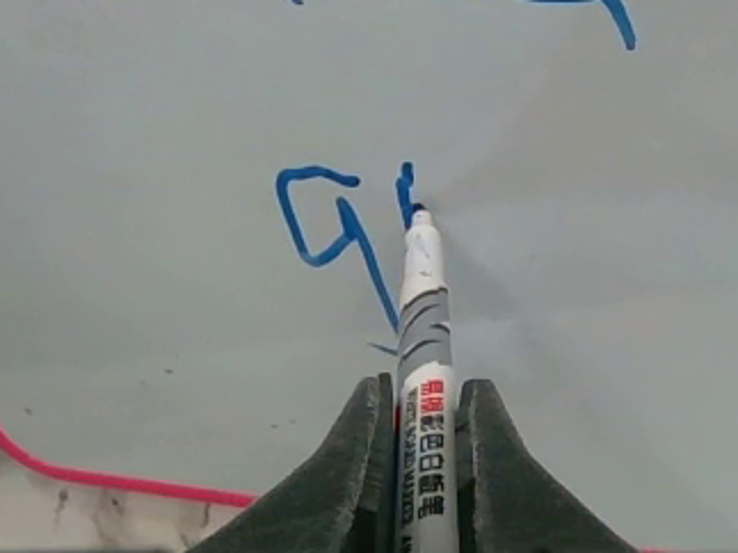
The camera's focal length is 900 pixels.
I want to know how far the point at [227, 206] is from the camera. (in cm) Digits only. 22.2
I want to know how far the point at [480, 12] is from the camera. (in cm) Digits only. 17.6
I want to know how far the point at [106, 357] is from the camera. (in cm) Digits only. 26.7
I want to know how far the point at [695, 492] is from the camera. (in cm) Digits only. 22.9
